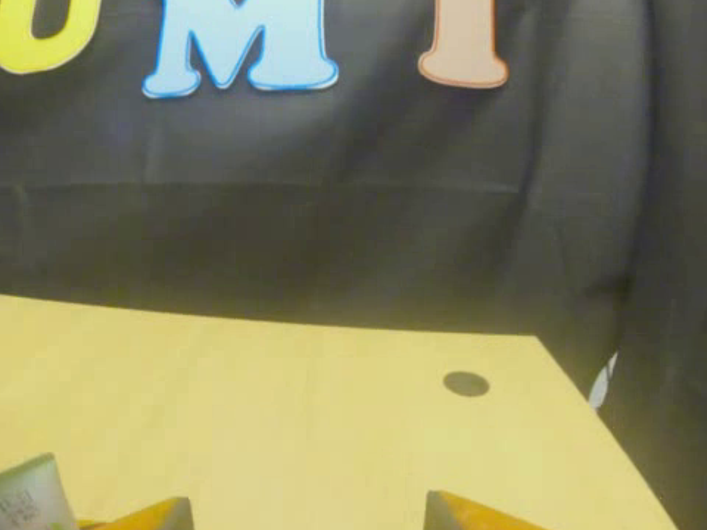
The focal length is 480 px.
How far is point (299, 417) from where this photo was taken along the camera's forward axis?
425 millimetres

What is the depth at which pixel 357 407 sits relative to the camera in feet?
1.471

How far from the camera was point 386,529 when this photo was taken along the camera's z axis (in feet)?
0.955

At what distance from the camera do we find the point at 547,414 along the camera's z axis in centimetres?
44.3

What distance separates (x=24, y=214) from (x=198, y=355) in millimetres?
562

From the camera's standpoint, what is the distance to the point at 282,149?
2.364 feet

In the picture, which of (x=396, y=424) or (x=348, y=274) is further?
(x=348, y=274)

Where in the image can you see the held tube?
(13, 508)

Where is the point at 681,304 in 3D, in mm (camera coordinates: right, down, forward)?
(511, 59, 599)

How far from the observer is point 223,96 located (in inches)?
27.77

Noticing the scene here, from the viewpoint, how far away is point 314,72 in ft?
2.277

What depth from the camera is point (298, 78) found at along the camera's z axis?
0.697 m

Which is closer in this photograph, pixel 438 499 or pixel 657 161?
pixel 438 499

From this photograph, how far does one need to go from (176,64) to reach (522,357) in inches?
29.32

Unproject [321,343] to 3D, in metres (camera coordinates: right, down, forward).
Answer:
(-0.039, 0.111, 0.577)

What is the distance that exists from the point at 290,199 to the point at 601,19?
671 mm

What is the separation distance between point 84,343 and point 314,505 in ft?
1.258

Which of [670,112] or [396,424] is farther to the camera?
[670,112]
